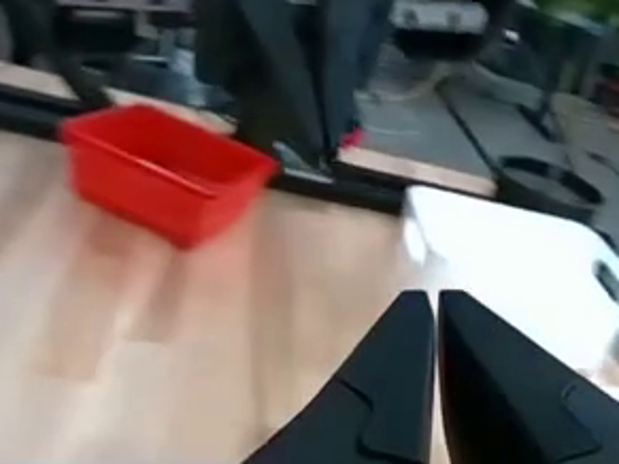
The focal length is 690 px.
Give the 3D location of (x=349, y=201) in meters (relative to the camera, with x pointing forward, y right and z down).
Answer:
(0.760, 0.045, -0.034)

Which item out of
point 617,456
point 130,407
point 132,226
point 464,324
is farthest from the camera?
point 132,226

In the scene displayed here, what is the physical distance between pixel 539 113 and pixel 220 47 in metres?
5.146

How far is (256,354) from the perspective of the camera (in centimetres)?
49.8

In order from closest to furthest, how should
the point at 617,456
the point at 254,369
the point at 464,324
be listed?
the point at 617,456
the point at 464,324
the point at 254,369

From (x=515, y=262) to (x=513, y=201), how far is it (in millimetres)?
70

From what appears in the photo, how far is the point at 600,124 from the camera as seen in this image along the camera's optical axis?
517.1 centimetres

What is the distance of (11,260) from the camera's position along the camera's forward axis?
52.5cm

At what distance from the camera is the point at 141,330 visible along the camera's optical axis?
489 mm

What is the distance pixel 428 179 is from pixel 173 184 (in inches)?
14.56

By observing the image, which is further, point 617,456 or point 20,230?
point 20,230

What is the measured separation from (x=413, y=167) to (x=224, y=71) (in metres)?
0.641

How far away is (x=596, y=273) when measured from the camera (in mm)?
639

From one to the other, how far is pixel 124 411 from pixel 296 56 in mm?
267

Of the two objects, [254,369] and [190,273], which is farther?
[190,273]

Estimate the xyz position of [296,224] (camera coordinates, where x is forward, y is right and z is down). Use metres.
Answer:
(0.690, -0.011, -0.008)

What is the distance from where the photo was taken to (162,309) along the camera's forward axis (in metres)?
0.516

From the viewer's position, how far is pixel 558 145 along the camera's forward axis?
173.51 inches

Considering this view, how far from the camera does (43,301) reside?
1.613 ft

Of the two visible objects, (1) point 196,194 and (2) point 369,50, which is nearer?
(2) point 369,50

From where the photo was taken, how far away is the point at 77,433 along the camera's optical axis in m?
0.399

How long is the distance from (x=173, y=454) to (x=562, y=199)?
455 mm

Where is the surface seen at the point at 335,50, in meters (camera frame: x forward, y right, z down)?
(0.239, 0.009, -0.062)
